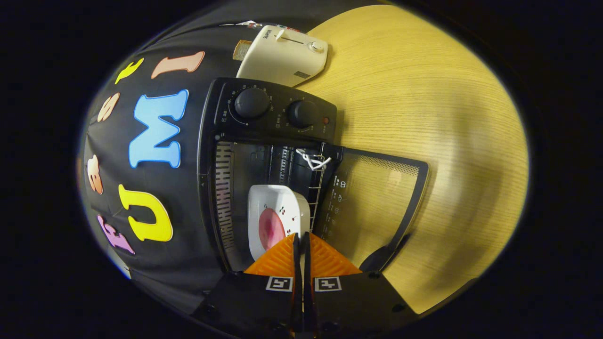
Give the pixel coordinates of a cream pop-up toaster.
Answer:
(285, 54)

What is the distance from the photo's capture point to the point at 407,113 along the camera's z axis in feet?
0.436

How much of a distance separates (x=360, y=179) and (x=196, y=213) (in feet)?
2.050

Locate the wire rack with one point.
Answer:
[316, 197]

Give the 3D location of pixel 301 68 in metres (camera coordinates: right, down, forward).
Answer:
(-0.008, -0.222, 0.220)

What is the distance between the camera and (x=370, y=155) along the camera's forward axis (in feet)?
0.562

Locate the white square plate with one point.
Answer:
[278,214]

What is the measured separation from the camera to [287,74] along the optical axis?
9.28 inches

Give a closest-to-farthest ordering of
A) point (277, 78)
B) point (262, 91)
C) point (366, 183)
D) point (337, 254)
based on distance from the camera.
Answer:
point (337, 254) → point (262, 91) → point (366, 183) → point (277, 78)

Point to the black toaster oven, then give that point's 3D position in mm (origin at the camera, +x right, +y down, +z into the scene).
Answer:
(264, 141), at (-46, -38, 159)

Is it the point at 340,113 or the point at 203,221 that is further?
the point at 340,113

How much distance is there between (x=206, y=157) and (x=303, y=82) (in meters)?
0.275

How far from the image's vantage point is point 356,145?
19.0 centimetres

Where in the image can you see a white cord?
(313, 163)

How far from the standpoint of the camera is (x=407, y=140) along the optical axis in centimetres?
13.8

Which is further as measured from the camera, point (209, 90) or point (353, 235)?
point (353, 235)

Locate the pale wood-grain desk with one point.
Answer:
[424, 94]

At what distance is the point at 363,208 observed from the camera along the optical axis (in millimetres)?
177

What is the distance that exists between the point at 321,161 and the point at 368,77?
164mm

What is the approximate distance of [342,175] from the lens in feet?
0.666

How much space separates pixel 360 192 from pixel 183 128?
0.652m

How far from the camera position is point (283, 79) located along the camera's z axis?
10.00 inches

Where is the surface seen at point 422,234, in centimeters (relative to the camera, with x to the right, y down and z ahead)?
(12.9, 8.0, 11.4)
